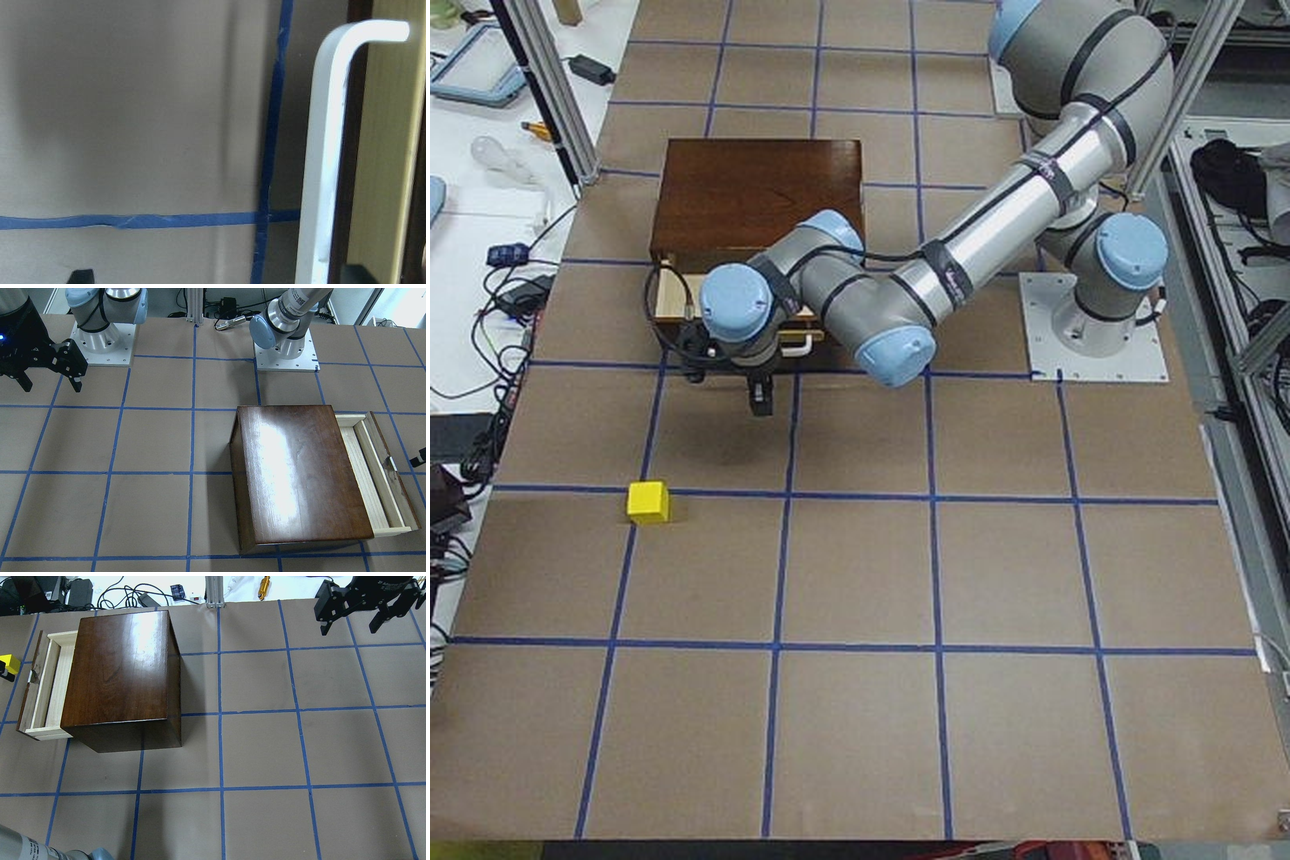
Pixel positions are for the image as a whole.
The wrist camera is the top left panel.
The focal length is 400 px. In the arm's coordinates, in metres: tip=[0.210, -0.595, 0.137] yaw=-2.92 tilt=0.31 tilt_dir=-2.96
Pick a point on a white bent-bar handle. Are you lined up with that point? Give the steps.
White bent-bar handle: at (325, 182)
Where the gripper would land: (142, 188)
Gap right in the picture ≈ 0.052 m
Gap up in the picture ≈ 0.032 m
Picture right, in the arm's axes = (cos(yaw), sin(yaw)) = (cos(-2.92), sin(-2.92)) = (-0.976, -0.220)
Picture up, in the arm's axes = (-sin(yaw), cos(yaw)) = (0.220, -0.976)
Move = gap right × picture right + gap up × picture up = 0.052 × (-0.976, -0.220) + 0.032 × (0.220, -0.976) = (-0.044, -0.043) m
New position = tip + move = (0.210, -0.595) + (-0.044, -0.043) = (0.166, -0.638) m
Length of the move = √((-0.044)² + (-0.043)²) = 0.062 m
Lined up (within 0.02 m)? 0.062 ≥ 0.02, so no
